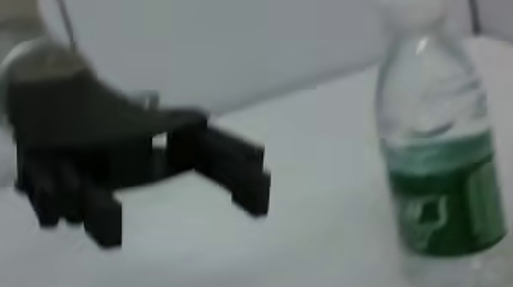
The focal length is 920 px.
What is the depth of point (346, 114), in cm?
84.2
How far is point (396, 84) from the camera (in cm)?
49.3
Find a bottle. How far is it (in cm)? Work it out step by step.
Pixel: (433, 102)
Endpoints: (380, 147), (490, 128)
Span in pixels = √((490 - 380)² + (147 - 128)²) = 112 px
Physical span ≈ 5.8 cm
Distance from the camera = focal length · physical span / span in pixels = 920 · 5.8 / 112 = 47.6 cm
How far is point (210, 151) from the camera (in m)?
0.456
